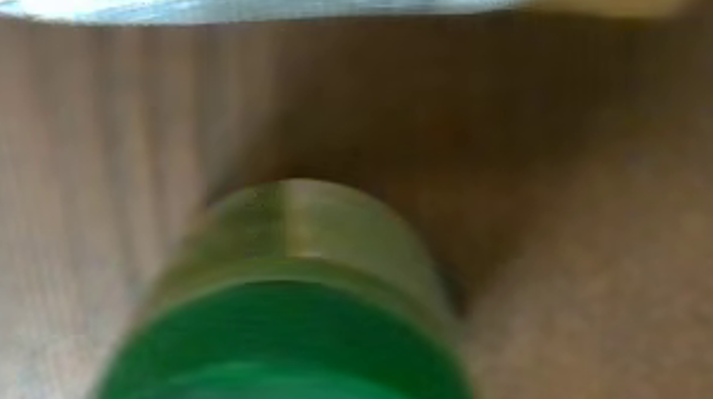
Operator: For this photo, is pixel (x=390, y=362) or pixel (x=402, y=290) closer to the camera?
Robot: pixel (x=390, y=362)
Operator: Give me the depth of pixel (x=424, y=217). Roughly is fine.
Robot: approx. 179 mm
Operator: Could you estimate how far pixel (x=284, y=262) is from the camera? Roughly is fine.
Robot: approx. 122 mm
